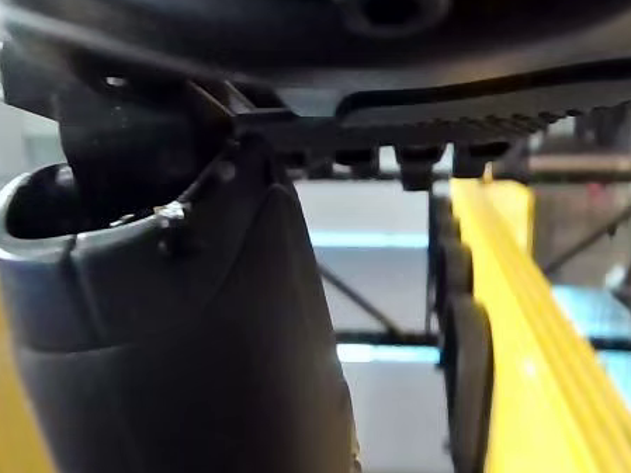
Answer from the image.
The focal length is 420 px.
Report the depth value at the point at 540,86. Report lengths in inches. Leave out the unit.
2.3
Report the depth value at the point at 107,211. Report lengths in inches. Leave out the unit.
2.9
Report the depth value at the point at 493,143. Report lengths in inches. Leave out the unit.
3.3
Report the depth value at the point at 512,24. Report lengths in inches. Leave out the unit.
2.0
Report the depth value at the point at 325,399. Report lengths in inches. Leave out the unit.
3.1
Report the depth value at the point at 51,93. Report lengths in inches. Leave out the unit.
2.7
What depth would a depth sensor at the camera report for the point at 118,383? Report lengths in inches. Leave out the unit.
2.3
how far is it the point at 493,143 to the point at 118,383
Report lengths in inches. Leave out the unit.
3.1
